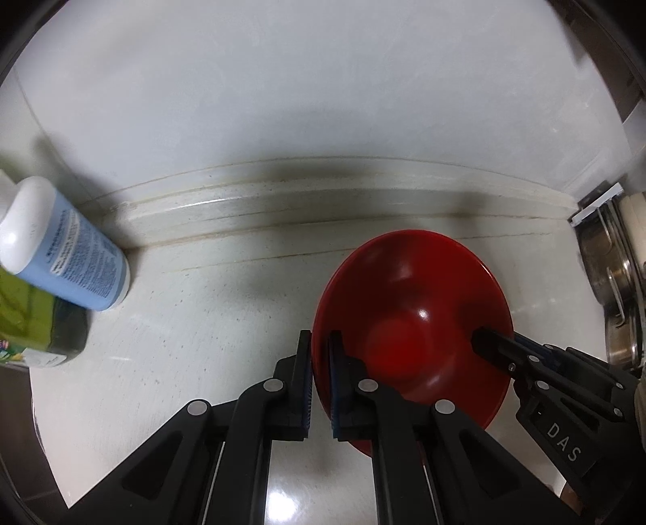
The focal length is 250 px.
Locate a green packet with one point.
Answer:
(28,319)

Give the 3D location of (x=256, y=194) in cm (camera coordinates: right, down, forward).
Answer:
(-4.4, -5.5, 16.0)

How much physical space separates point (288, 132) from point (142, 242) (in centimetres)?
14.9

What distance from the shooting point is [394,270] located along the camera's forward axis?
0.476ft

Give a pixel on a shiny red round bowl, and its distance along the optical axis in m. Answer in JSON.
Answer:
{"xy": [412, 323], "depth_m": 0.155}

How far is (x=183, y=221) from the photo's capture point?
0.165 meters

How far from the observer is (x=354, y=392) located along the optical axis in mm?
78

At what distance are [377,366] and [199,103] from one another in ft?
0.609

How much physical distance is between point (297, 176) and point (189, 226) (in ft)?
0.298

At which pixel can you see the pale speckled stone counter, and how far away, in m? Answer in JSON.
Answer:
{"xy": [202, 323], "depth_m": 0.165}

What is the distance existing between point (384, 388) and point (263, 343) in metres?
0.109

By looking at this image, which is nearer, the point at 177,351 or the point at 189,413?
the point at 189,413

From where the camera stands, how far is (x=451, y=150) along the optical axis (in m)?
0.159

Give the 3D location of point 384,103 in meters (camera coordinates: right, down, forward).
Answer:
(0.038, -0.100, 0.116)

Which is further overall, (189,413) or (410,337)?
(410,337)

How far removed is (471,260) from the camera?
12.9cm

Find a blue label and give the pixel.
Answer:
(65, 246)

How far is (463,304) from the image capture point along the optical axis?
138 millimetres

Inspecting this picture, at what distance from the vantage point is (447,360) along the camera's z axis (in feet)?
0.467

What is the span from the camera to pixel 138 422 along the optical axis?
128 millimetres

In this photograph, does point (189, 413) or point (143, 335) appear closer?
point (189, 413)

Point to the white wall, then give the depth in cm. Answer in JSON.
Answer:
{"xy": [323, 101], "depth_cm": 11.1}
